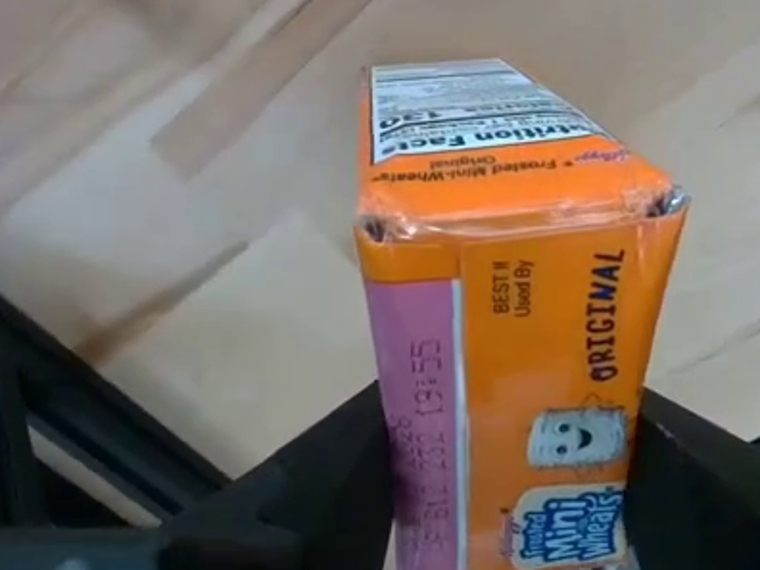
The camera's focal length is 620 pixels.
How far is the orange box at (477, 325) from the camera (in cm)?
8.1
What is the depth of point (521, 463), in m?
0.090
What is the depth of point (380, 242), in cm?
7.6
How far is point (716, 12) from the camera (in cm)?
17.9
